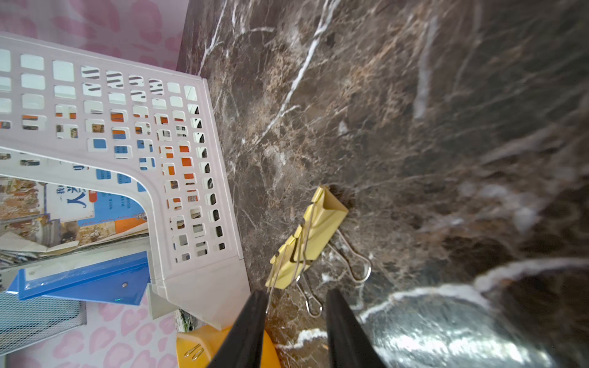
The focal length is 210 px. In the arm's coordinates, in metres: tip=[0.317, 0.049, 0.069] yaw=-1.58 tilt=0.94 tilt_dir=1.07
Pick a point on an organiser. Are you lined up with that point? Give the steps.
Organiser: pixel (113, 115)
Where the gripper would land if lowered straight down: (365, 264)
Gap right in the picture ≈ -0.243 m
Gap up in the picture ≈ 0.113 m
Picture right, in the arm's axes = (cos(yaw), sin(yaw)) = (cos(-1.58), sin(-1.58)) = (-0.009, -1.000)
Picture up, in the arm's axes = (-sin(yaw), cos(yaw)) = (1.000, -0.009)
Move = gap right · picture right + gap up · picture up = -0.243 · (-0.009, -1.000) + 0.113 · (1.000, -0.009) = (0.115, 0.242) m
Target = tip + move = (0.317, 0.049) + (0.115, 0.242) = (0.432, 0.291) m
Distance to move = √(0.115² + 0.242²) = 0.268 m
Lined up (within 0.02 m)? 0.268 ≥ 0.02, so no
